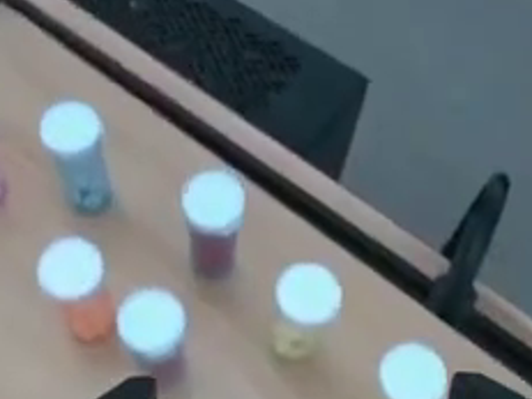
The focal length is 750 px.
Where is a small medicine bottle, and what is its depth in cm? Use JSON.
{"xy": [70, 264], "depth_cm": 30.0}
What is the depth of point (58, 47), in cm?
41.6
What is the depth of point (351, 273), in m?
0.37
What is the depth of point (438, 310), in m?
0.38
